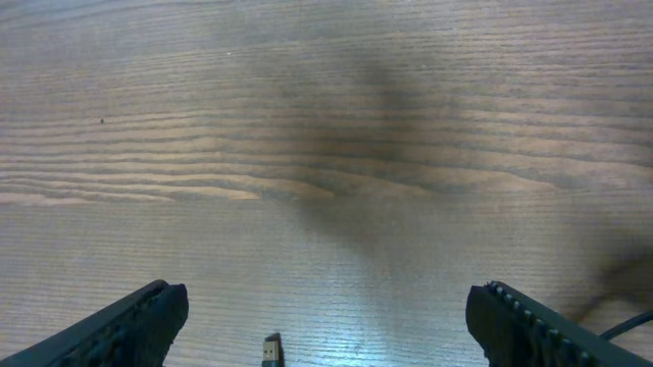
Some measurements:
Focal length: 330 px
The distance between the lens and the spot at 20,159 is 308 mm.
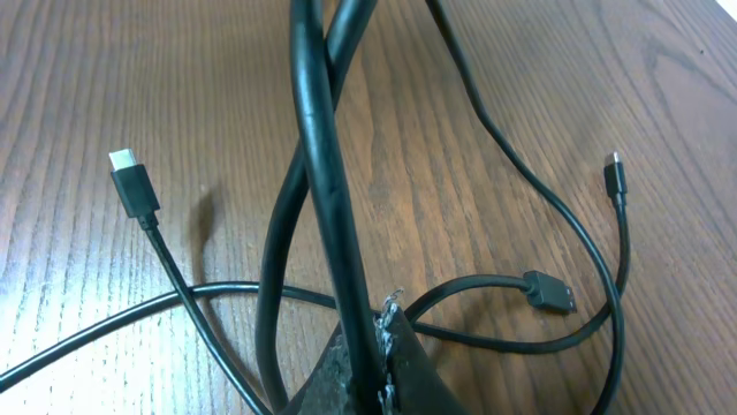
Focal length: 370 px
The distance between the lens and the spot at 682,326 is 186 mm.
